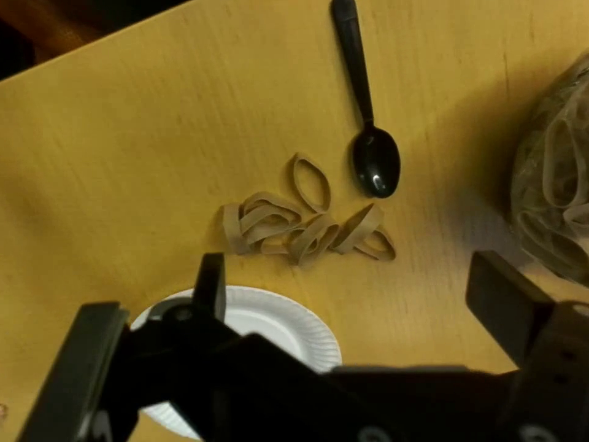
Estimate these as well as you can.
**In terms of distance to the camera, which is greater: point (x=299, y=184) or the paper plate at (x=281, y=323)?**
The paper plate at (x=281, y=323)

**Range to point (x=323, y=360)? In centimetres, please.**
Approx. 46.4 cm

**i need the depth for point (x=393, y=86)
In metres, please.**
Approx. 0.340 m

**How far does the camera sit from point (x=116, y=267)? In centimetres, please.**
Approx. 40.4 cm

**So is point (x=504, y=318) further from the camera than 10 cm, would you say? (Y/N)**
Y

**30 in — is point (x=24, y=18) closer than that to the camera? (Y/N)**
Y

